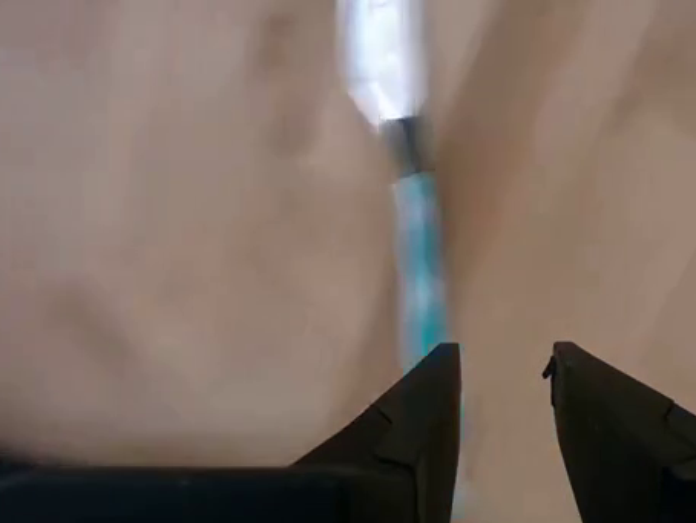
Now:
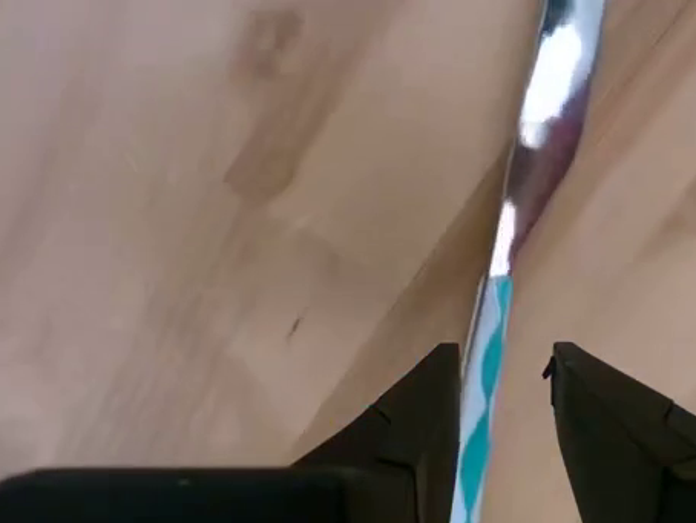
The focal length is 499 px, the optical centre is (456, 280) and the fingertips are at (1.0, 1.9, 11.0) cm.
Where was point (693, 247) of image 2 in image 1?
[652, 125]
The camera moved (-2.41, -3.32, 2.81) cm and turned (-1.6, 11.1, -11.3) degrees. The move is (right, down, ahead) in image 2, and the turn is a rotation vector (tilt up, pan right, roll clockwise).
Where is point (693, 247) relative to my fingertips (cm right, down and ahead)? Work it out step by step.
Match in image 1: (652, 125)
Lens distortion: small
Corrected for the turn = (652, 125) rotated by (1.6, -11.1, 11.3) degrees = (575, 150)
Disparity in x = 575 - 693 = -118 px
Pixels from centre = 575 - 456 = 119 px
Depth = (focal length * move right - pixels from centre * move ahead) / disparity = (499 * (-2.41) - 119 * 2.81) / (-118) = (-1202.59 - 334.39) / (-118) = -1536.98 / (-118) = 13.0 cm
Right of the camera = (x - centre x) * depth / focal length = (693 - 456) * 13.0 / 499 = 6.2 cm
Down from the camera = (y - centre y) * depth / focal length = (247 - 280) * 13.0 / 499 = -0.9 cm
From the fingertips = (right, down, depth) - fingertips = (6.2, -0.9, 13.0) - (1.0, 1.9, 11.0) = (5.2, -2.8, 2.0) cm
If I closed now, would that point be between the fingertips? no
